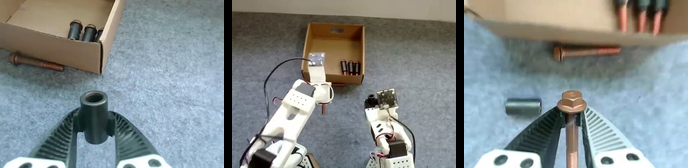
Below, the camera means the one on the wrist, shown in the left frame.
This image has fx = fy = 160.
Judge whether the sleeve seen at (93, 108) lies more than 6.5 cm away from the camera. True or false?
true
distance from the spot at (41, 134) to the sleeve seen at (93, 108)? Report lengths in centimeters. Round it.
12 cm
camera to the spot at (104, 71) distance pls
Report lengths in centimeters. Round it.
24 cm
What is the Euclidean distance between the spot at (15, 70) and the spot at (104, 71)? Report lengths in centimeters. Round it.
13 cm
